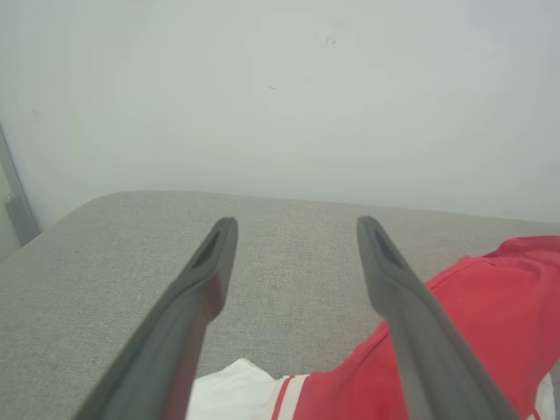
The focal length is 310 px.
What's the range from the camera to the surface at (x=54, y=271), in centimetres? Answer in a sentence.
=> The surface at (x=54, y=271) sits 35.8 centimetres from the camera.
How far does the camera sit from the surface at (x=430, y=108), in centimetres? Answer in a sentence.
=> The surface at (x=430, y=108) is at a depth of 58.1 centimetres.
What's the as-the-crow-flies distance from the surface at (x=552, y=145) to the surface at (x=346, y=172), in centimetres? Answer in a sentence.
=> distance from the surface at (x=552, y=145) to the surface at (x=346, y=172) is roughly 44.6 centimetres
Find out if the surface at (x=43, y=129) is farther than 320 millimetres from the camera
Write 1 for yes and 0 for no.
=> 1
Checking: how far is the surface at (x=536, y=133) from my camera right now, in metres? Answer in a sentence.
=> Seen from the camera, the surface at (x=536, y=133) lies at a depth of 0.577 metres.
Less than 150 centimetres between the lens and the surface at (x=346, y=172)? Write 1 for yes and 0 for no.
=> 1
